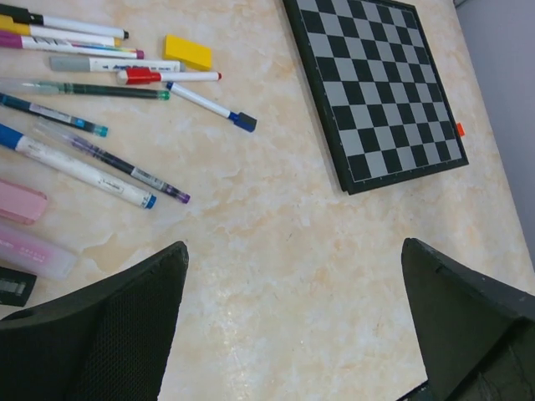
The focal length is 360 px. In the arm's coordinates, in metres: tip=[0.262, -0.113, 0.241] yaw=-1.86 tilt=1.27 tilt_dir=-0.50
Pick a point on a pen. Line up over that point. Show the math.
Pen: at (58, 133)
Spot straight below the gripper: (159, 290)
Error right in the picture ≈ -0.104 m
Error up in the picture ≈ 0.124 m
Picture right, in the arm's axes = (cos(yaw), sin(yaw)) = (cos(-1.86), sin(-1.86)) = (-0.285, -0.958)
Picture up, in the arm's axes = (-sin(yaw), cos(yaw)) = (0.958, -0.285)
Move = error right * picture right + error up * picture up = -0.104 * (-0.285, -0.958) + 0.124 * (0.958, -0.285) = (0.148, 0.064) m
Target = tip + move = (0.262, -0.113) + (0.148, 0.064) = (0.410, -0.049) m
Distance to move = sqrt(0.148^2 + 0.064^2) = 0.161 m
Lined up before moving (within 0.02 m)? 0.161 >= 0.02, so no
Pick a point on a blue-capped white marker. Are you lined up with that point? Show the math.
Blue-capped white marker: at (245, 121)
Spot straight below the gripper: (159, 290)
Error right in the picture ≈ 0.067 m
Error up in the picture ≈ 0.190 m
Picture right, in the arm's axes = (cos(yaw), sin(yaw)) = (cos(-1.86), sin(-1.86)) = (-0.285, -0.958)
Picture up, in the arm's axes = (-sin(yaw), cos(yaw)) = (0.958, -0.285)
Move = error right * picture right + error up * picture up = 0.067 * (-0.285, -0.958) + 0.190 * (0.958, -0.285) = (0.163, -0.118) m
Target = tip + move = (0.262, -0.113) + (0.163, -0.118) = (0.425, -0.231) m
Distance to move = sqrt(0.163^2 + (-0.118)^2) = 0.201 m
Lined up (within 0.02 m)? 0.201 >= 0.02, so no
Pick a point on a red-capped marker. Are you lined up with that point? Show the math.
Red-capped marker: at (132, 75)
Spot straight below the gripper: (159, 290)
Error right in the picture ≈ -0.056 m
Error up in the picture ≈ 0.198 m
Picture right, in the arm's axes = (cos(yaw), sin(yaw)) = (cos(-1.86), sin(-1.86)) = (-0.285, -0.958)
Picture up, in the arm's axes = (-sin(yaw), cos(yaw)) = (0.958, -0.285)
Move = error right * picture right + error up * picture up = -0.056 * (-0.285, -0.958) + 0.198 * (0.958, -0.285) = (0.206, -0.003) m
Target = tip + move = (0.262, -0.113) + (0.206, -0.003) = (0.468, -0.116) m
Distance to move = sqrt(0.206^2 + (-0.003)^2) = 0.206 m
Lined up (within 0.02 m)? 0.206 >= 0.02, so no
